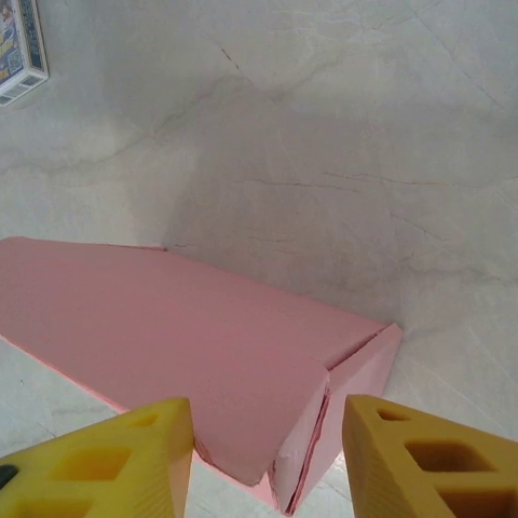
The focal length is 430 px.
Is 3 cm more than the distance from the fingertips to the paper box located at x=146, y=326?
No.

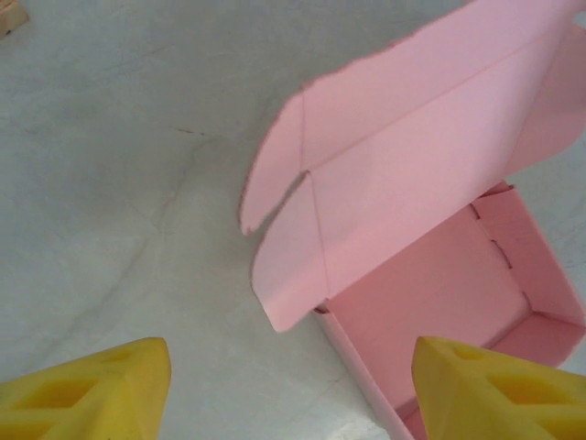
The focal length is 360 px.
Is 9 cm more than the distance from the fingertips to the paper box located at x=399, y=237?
No.

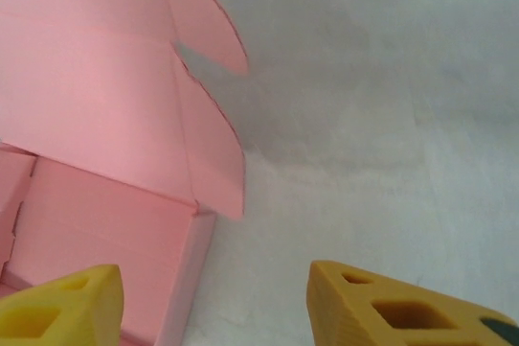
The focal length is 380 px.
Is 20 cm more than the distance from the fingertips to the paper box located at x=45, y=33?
Yes.

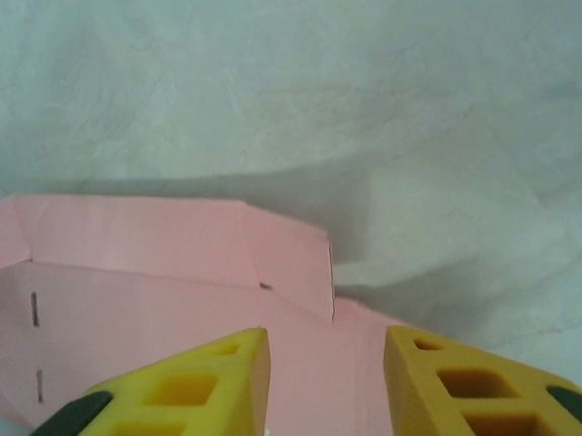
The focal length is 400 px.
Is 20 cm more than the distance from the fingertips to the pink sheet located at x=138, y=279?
Yes.

